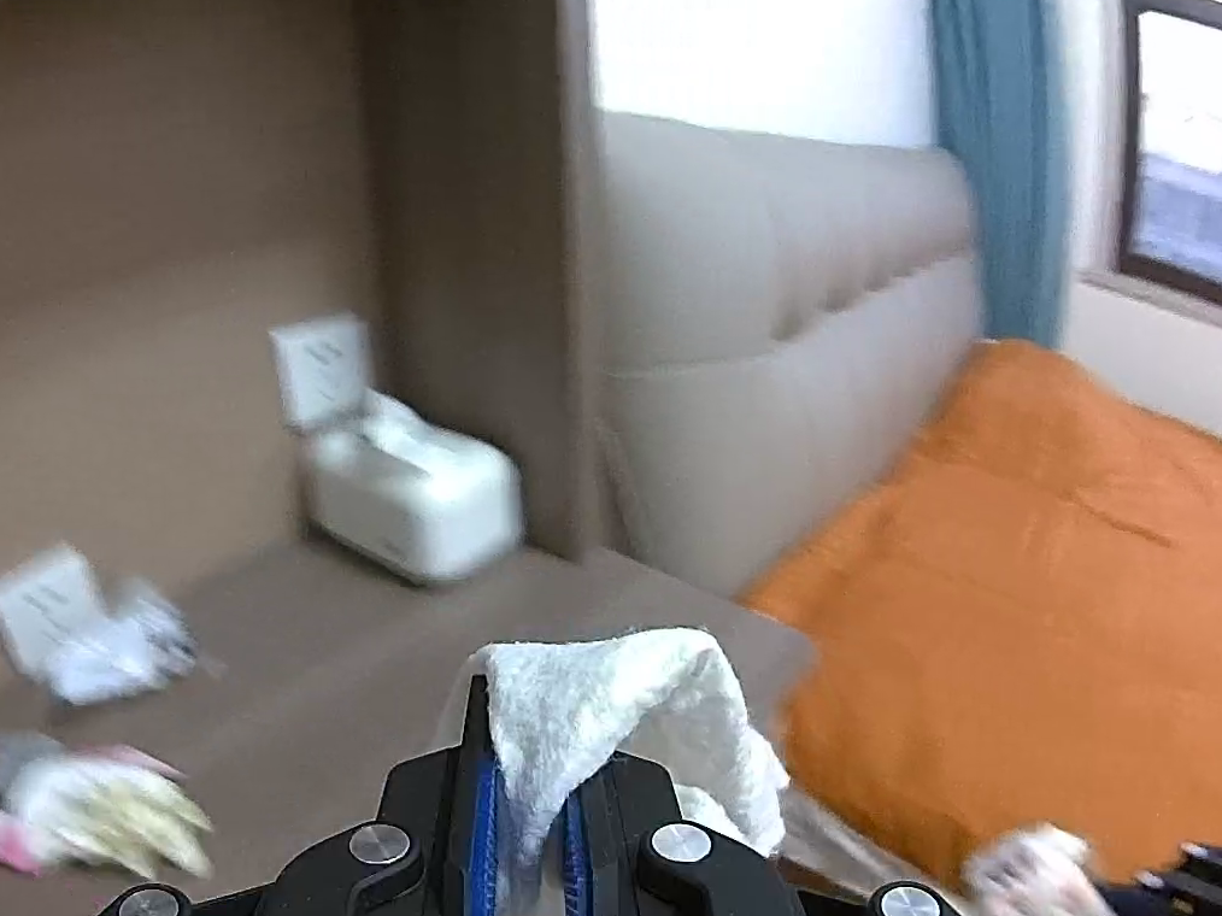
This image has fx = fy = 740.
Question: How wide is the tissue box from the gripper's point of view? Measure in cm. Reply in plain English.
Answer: The tissue box is approximately 11.4 cm in width.

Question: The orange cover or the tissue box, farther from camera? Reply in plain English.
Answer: Measured from the camera, the farther of the orange cover and the tissue box is the orange cover.

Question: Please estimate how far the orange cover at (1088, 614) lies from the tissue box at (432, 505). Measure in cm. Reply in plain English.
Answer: The estimated distance from the tissue box at (432, 505) to the orange cover at (1088, 614) is 97.6 cm.

